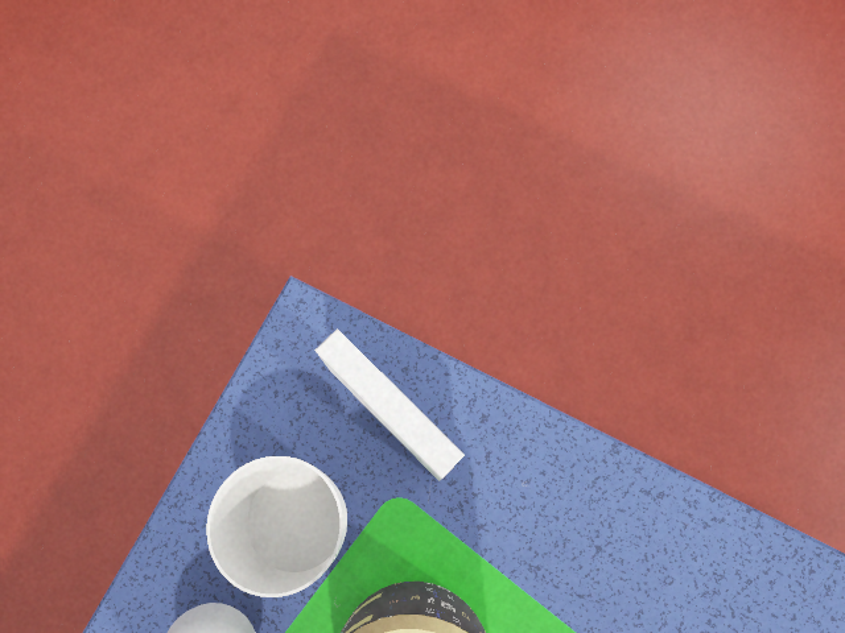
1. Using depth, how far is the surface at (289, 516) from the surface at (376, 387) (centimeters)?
9
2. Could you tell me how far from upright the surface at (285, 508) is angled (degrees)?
90
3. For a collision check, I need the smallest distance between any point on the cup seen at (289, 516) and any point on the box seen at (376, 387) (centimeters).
3
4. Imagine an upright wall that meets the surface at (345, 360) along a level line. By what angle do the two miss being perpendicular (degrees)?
0
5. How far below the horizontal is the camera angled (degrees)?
76
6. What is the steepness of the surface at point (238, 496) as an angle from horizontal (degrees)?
86
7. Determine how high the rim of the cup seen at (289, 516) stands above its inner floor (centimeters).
5
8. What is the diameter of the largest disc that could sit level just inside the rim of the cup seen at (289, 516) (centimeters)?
6
